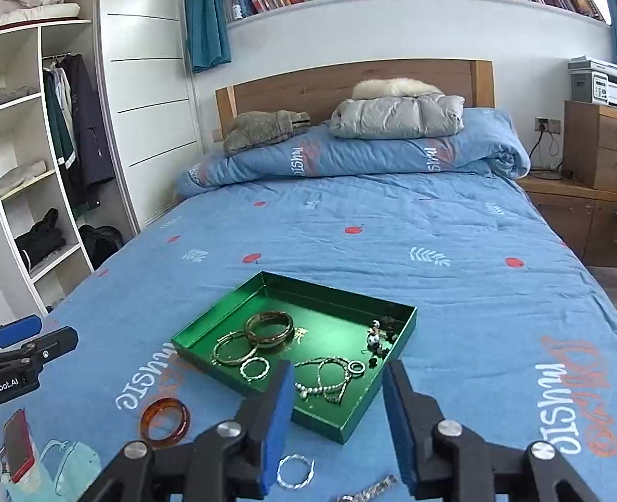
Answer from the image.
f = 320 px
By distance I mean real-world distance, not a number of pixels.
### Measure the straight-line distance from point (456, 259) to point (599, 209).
The direct distance between point (456, 259) and point (599, 209) works out to 1216mm.

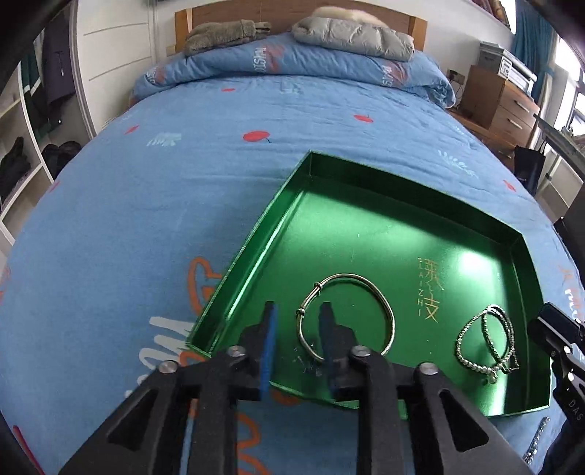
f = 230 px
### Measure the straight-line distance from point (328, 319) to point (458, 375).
The direct distance between point (328, 319) and point (458, 375) works out to 127mm.

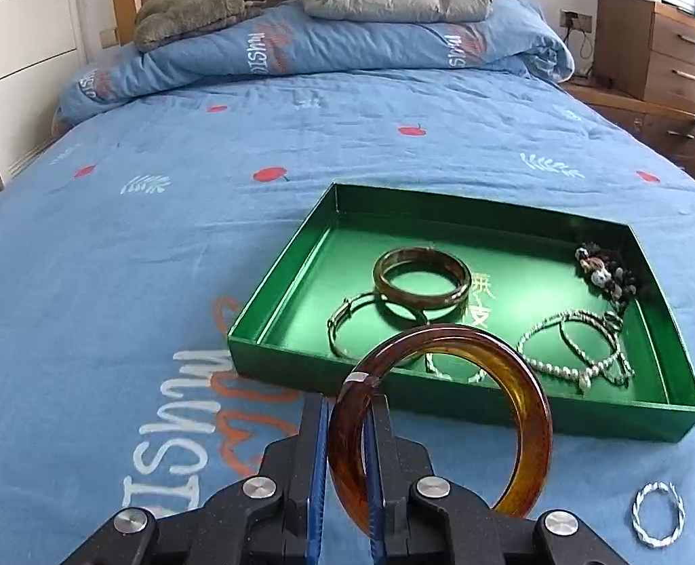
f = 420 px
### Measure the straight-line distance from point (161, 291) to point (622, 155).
The direct distance between point (161, 291) and point (622, 155) works out to 722mm.

